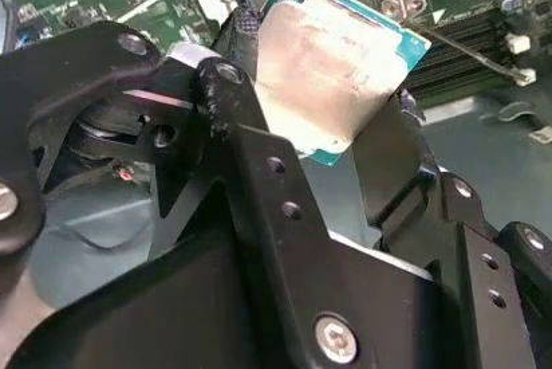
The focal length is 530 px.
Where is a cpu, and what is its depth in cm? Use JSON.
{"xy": [324, 67], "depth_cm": 14.1}
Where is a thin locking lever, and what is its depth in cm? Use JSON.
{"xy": [493, 65], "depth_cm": 27.0}
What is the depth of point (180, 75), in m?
0.12
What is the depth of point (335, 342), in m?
0.06
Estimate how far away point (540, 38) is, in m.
0.27
